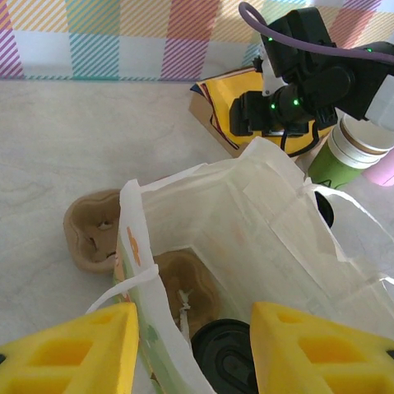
Q1. Which way and how far, horizontally and vertically, to line the fingers up with the black disc at x=221, y=354?
Options: 3 cm right, 17 cm up | 3 cm right, 17 cm down | 3 cm left, 17 cm down | 3 cm left, 17 cm up
A1. 3 cm right, 17 cm down

Q2. How close are the fingertips to the brown pulp tray at x=180, y=287, distance-wise?
Options: 231 cm | 122 cm | 34 cm | 65 cm
A2. 34 cm

